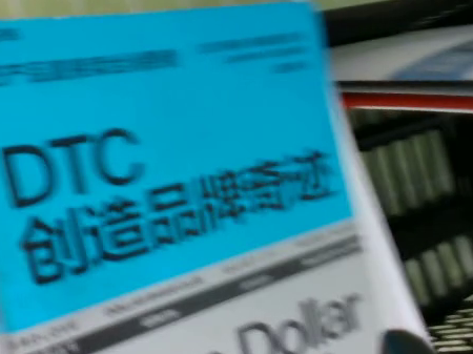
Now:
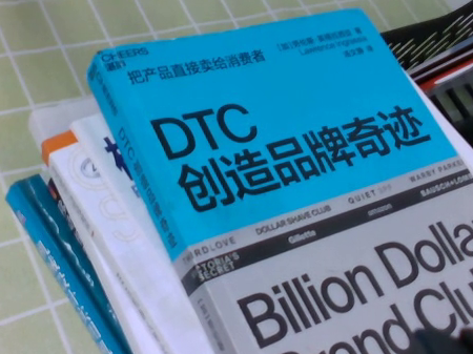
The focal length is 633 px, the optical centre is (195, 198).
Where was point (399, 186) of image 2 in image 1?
[283, 252]
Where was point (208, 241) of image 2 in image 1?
[41, 325]
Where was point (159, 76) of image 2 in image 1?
[27, 77]
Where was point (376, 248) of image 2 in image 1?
[238, 330]
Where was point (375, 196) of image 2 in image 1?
[253, 265]
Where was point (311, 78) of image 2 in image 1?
[222, 98]
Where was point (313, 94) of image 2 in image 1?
[219, 121]
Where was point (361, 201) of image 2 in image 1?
[236, 270]
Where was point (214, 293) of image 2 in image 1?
out of view
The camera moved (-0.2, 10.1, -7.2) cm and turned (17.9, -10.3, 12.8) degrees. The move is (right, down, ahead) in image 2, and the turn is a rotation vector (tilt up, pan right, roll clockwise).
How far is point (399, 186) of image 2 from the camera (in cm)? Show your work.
Same point in image 1: (283, 252)
Lens distortion: small
Corrected for the turn = (283, 252) rotated by (-17.9, 10.3, -12.8) degrees = (450, 432)
Shift in y = 432 - 186 = 246 px
Pixels from centre = 432 - 198 = 234 px
Depth = (focal length · move down - pixels from centre · move ahead) / shift = (633 · 10.1 - 234 · (-7.2)) / 246 = (6393.3 - (-1684.8)) / 246 = 8078.1 / 246 = 32.8 cm
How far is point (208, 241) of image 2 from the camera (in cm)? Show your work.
Same point in image 1: (41, 325)
Lens distortion: small
Corrected for the turn = (41, 325) rotated by (-17.9, 10.3, -12.8) degrees = (204, 568)
Shift in y = 568 - 241 = 327 px
Pixels from centre = 568 - 198 = 370 px
Depth = (focal length · move down - pixels from centre · move ahead) / shift = (633 · 10.1 - 370 · (-7.2)) / 327 = (6393.3 - (-2664)) / 327 = 9057.3 / 327 = 27.7 cm
